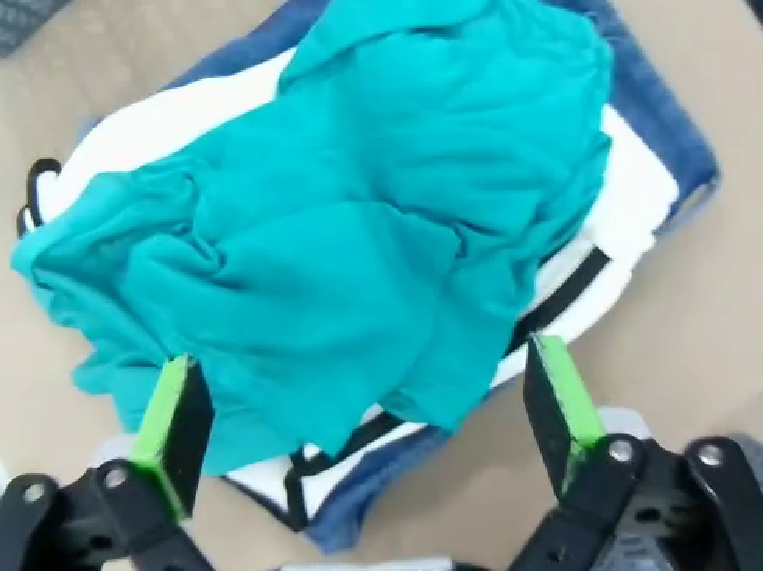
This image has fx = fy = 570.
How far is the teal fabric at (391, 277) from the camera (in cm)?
24.9
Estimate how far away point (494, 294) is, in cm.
22.2
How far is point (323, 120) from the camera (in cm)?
24.0
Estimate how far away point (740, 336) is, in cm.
27.7
